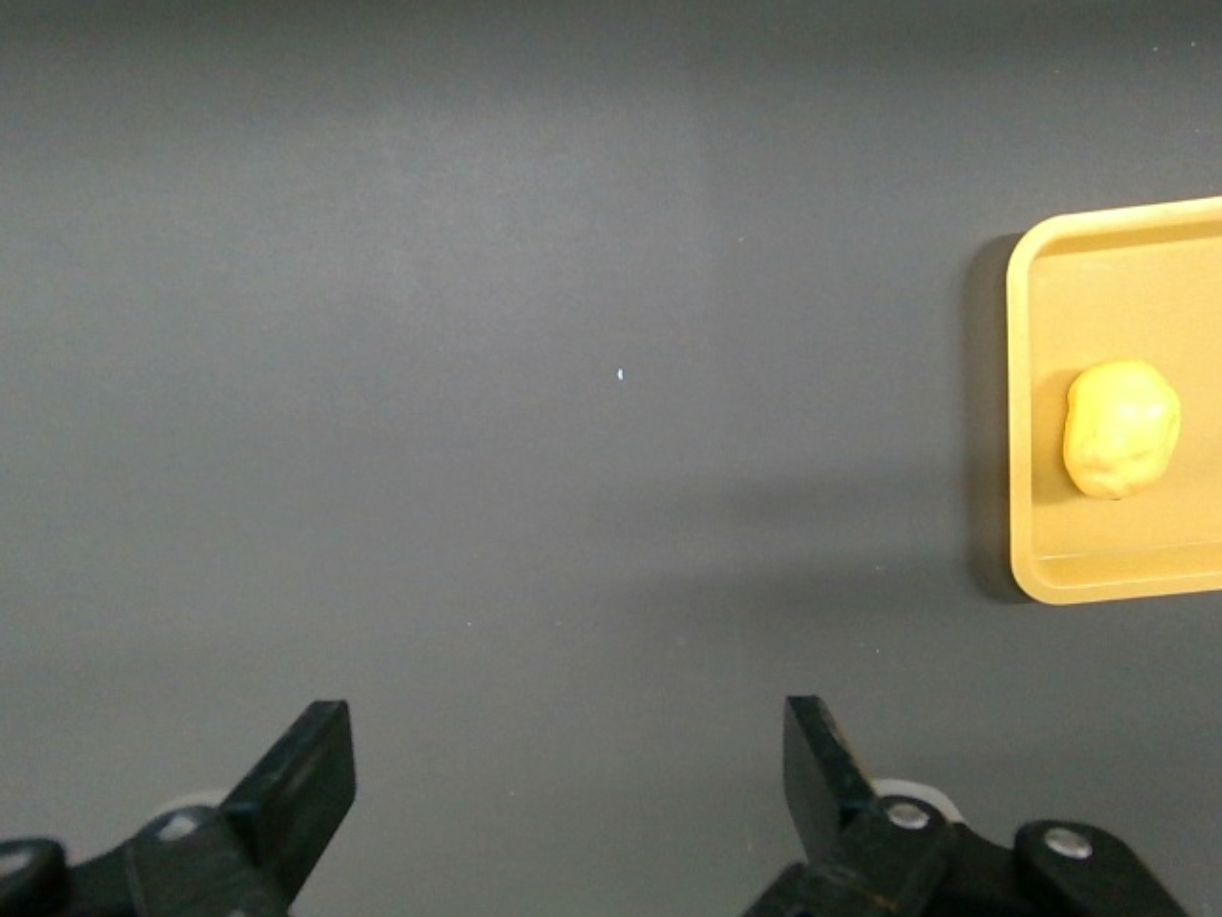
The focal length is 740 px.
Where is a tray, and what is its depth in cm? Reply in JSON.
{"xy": [1110, 285], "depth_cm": 50.3}
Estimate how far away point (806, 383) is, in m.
0.521
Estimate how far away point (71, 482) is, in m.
0.545
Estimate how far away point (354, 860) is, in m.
0.600
